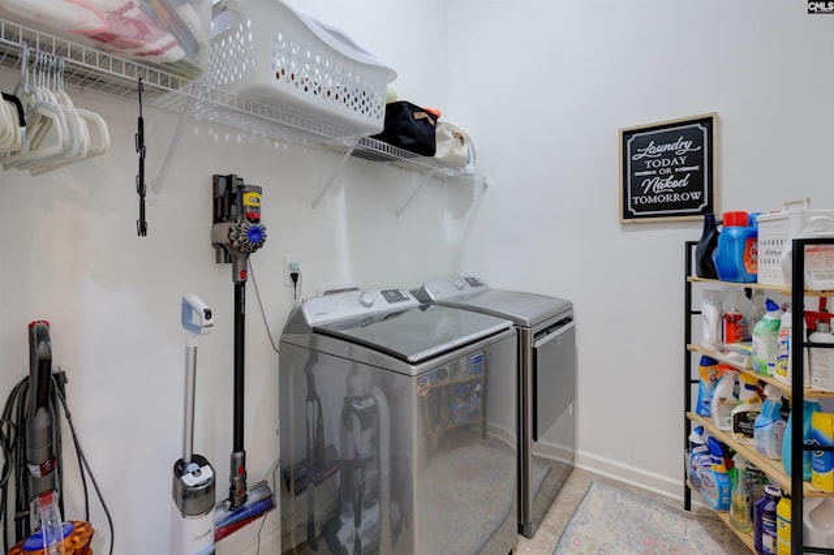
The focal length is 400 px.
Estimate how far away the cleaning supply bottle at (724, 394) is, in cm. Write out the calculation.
Edge pixels: (731, 367), (719, 429)
Actual span ≈ 26.9 cm
Apparent span = √((731 - 719)² + (429 - 367)²) = 63 px
Distance = focal length · actual span / apparent span = 400 · 26.9 / 63 = 170.8 cm
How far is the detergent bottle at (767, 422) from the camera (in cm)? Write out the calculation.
Edge pixels: (774, 386), (764, 456)
Actual span ≈ 25.9 cm
Apparent span = √((774 - 764)² + (456 - 386)²) = 71 px
Distance = focal length · actual span / apparent span = 400 · 25.9 / 71 = 145.9 cm
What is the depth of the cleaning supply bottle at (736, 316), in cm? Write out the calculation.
Edge pixels: (734, 289), (734, 343)
Actual span ≈ 22.7 cm
Apparent span = 343 - 289 = 54 px
Distance = focal length · actual span / apparent span = 400 · 22.7 / 54 = 168.1 cm
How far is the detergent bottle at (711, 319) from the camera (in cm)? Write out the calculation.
Edge pixels: (711, 289), (711, 349)
Actual span ≈ 26.4 cm
Apparent span = 349 - 289 = 60 px
Distance = focal length · actual span / apparent span = 400 · 26.4 / 60 = 176.0 cm
